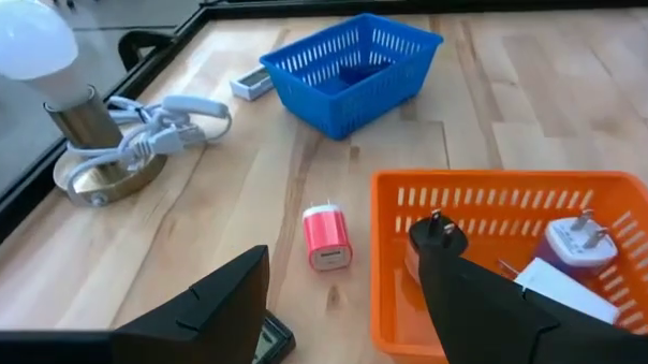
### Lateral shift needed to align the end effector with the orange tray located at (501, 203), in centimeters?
Right by 10.6 cm

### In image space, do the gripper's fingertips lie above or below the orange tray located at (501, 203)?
Below

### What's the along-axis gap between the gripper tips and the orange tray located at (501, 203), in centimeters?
10.6 cm

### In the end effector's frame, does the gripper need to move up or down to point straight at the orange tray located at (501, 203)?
Down

